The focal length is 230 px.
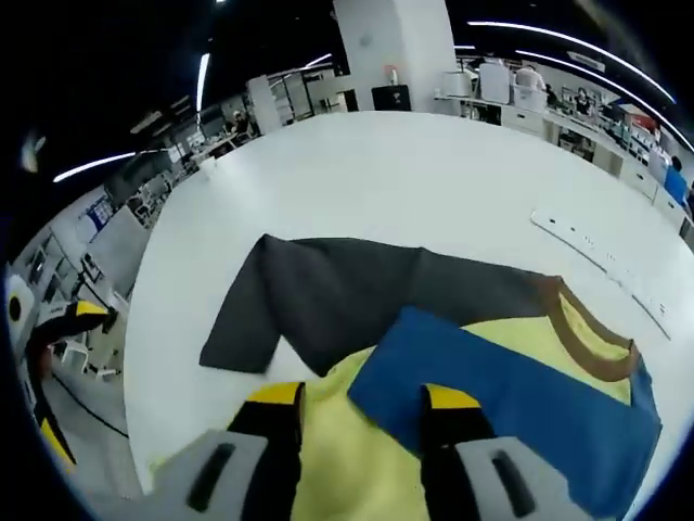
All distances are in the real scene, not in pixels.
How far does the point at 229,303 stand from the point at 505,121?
2195 mm

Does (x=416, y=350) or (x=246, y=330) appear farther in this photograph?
(x=246, y=330)

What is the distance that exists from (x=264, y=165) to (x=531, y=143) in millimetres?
792

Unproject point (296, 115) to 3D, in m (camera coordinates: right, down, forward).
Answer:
(-1.506, -4.003, 4.435)

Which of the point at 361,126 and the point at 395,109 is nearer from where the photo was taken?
the point at 361,126

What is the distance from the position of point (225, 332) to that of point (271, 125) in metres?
5.97

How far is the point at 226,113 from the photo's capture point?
3.79 metres

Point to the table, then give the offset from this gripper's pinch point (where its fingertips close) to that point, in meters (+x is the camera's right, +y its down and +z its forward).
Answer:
(358, 185), offset (-0.010, -0.202, 0.211)

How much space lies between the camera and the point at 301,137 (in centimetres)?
75.3

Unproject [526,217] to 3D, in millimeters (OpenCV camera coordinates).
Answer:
(216, -78, 228)

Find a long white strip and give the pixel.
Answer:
(607, 277)

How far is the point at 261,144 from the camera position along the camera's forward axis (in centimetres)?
86.9

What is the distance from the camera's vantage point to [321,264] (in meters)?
0.21

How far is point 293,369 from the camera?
0.523 feet

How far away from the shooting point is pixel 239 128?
12.393ft

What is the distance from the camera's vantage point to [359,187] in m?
0.33

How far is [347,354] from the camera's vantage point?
158mm

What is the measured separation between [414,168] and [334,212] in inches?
6.85

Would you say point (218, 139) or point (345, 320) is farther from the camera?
point (218, 139)
